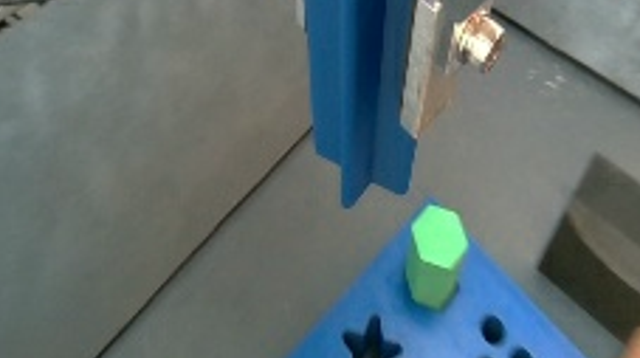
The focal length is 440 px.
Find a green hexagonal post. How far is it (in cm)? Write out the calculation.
Location: (432, 257)
Edges: (410, 253), (460, 260)
Apparent size = √((460 − 410)² + (260 − 253)²) = 50 px
Actual size ≈ 3.6 cm
Distance from the camera = focal length × actual size ÷ apparent size = 440 × 3.6 ÷ 50 = 31.7 cm
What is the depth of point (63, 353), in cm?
36.2
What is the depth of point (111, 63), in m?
0.386
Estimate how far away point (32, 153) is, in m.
0.350
